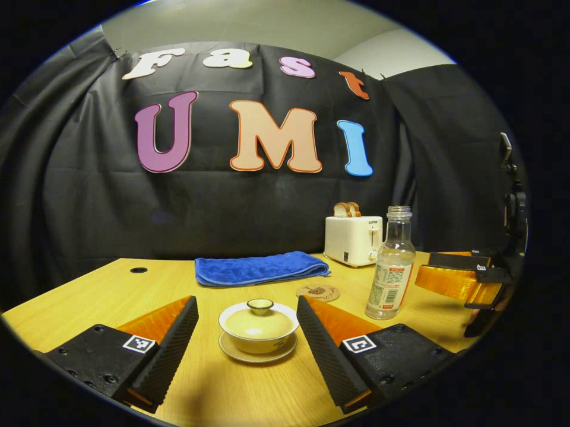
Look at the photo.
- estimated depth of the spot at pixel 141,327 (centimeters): 6.6
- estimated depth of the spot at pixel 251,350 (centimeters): 14.0
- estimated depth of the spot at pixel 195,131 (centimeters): 54.3
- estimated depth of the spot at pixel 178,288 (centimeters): 32.7
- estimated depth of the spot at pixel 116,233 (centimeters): 45.4
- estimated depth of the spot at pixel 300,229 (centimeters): 67.6
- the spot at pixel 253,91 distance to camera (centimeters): 61.3
